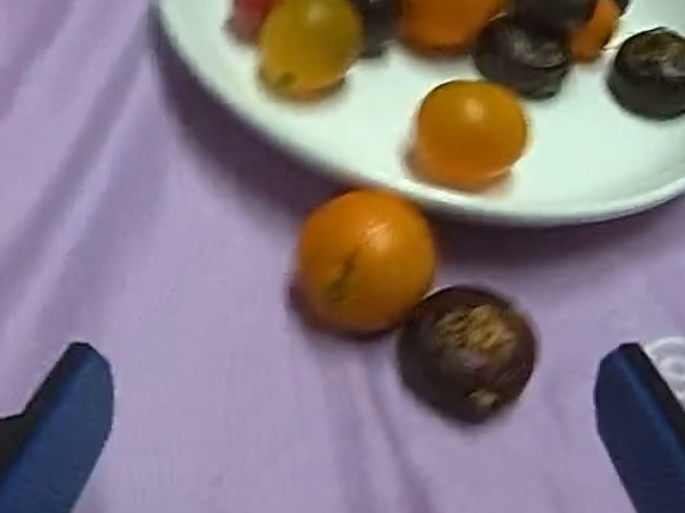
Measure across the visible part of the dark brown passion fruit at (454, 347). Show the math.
Physical span ≈ 4.0 cm
Edge pixels: (404, 322), (528, 383)
Span in the image = √((528 - 404)² + (383 - 322)²) = 138 px
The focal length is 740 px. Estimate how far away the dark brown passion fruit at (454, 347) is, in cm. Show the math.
Depth = focal length × physical span / span in the image = 740 × 4.0 / 138 = 21.4 cm
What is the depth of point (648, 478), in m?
0.092
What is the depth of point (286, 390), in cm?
20.1
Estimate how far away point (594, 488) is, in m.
0.191
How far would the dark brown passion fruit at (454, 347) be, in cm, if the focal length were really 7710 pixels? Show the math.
Depth = focal length × physical span / span in the image = 7710 × 4.0 / 138 = 223.5 cm
